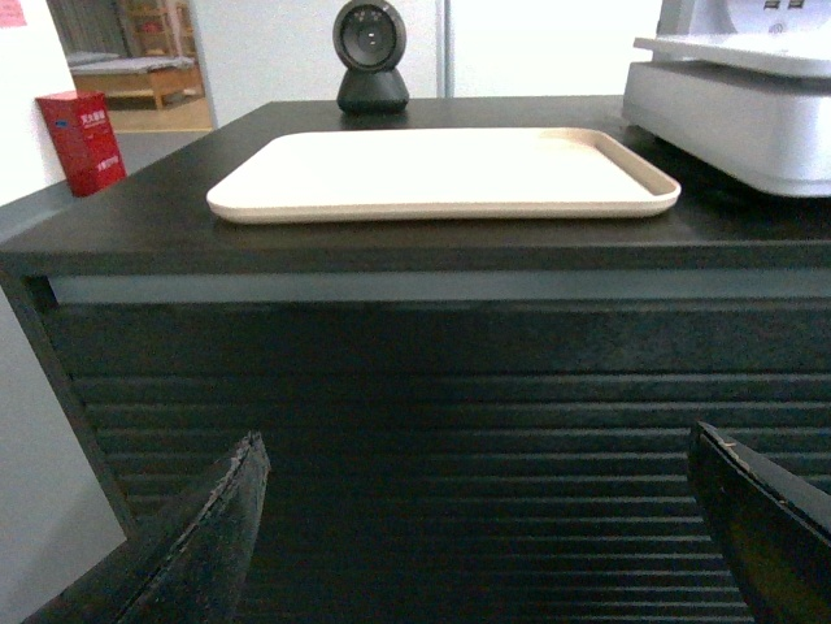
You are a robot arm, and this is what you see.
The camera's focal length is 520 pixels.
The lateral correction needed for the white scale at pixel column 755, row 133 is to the right.
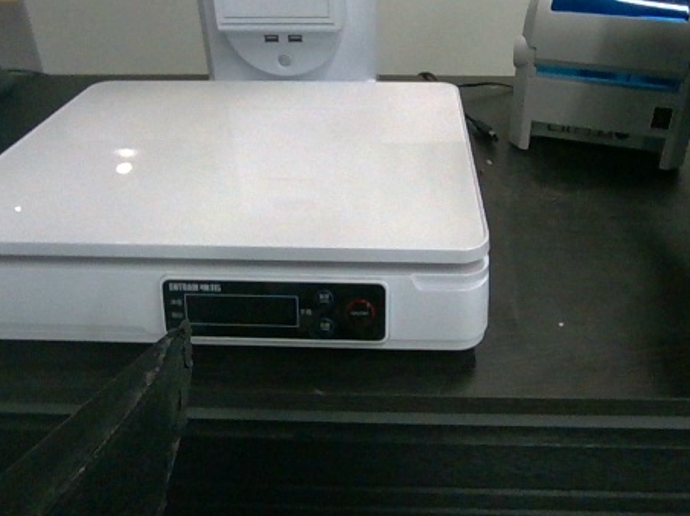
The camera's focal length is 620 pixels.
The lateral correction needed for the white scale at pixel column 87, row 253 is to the left.
